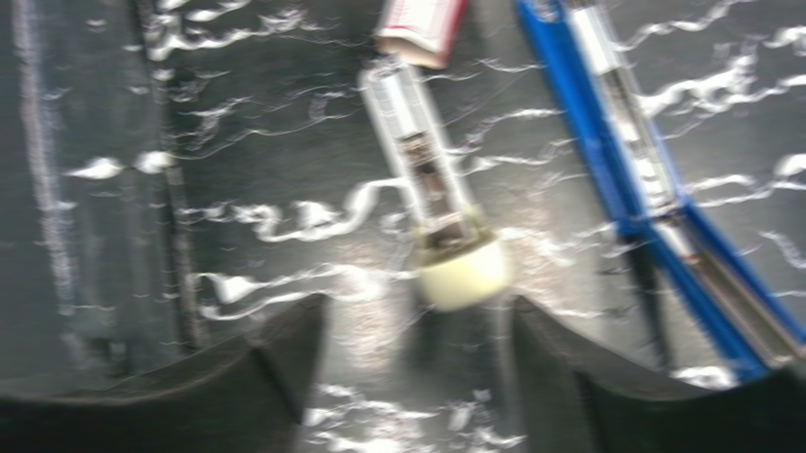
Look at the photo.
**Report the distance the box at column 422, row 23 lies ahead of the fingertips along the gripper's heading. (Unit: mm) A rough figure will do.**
155 mm

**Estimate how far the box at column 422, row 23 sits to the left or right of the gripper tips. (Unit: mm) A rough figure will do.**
right: 2 mm

